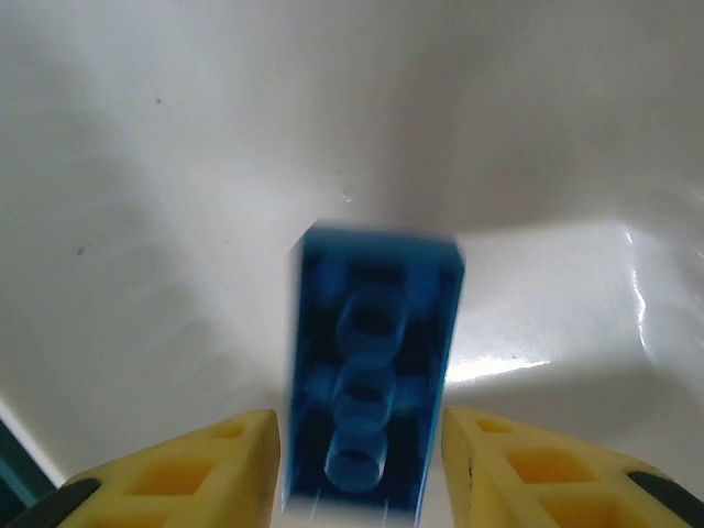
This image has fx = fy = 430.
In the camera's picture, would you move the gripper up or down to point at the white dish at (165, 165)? up
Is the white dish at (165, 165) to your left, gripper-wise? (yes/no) yes
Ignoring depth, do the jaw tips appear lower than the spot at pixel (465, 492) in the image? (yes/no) no
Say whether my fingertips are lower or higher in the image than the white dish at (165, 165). lower
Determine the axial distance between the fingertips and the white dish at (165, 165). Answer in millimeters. 69
